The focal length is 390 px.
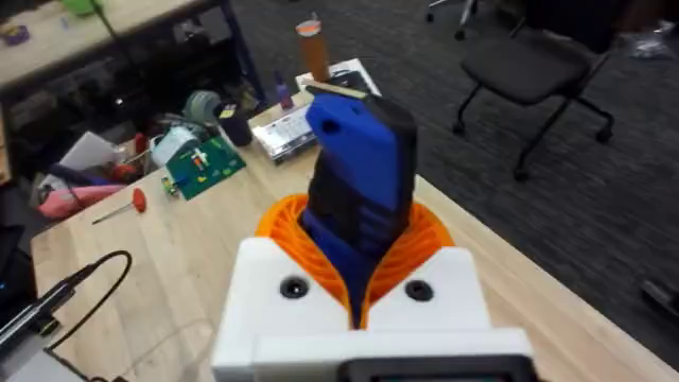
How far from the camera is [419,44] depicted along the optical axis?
305.0 cm

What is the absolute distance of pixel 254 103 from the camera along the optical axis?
105.48 inches

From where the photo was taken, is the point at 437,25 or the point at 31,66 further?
the point at 437,25

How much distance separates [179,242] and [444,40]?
9.069ft

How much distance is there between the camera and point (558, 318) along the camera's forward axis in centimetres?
58.8

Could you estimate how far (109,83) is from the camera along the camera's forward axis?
2.755 metres

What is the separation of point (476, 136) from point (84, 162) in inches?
73.92

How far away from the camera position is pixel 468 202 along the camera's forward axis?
1912 millimetres

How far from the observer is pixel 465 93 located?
2.512 meters

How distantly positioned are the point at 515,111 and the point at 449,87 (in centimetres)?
47.8

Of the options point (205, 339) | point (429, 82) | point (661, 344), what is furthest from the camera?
point (429, 82)

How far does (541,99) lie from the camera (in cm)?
165.4

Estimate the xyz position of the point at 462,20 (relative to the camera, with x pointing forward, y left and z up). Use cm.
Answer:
(307.0, -93.4, 130.5)

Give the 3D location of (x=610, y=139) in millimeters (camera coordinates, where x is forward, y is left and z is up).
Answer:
(2035, -1401, 241)

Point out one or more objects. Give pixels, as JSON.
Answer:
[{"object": "blue screwdriver", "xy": [361, 180]}]

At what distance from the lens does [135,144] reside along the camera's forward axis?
1193 mm

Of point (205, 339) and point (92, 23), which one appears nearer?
point (205, 339)

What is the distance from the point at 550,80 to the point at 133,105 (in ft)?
8.033
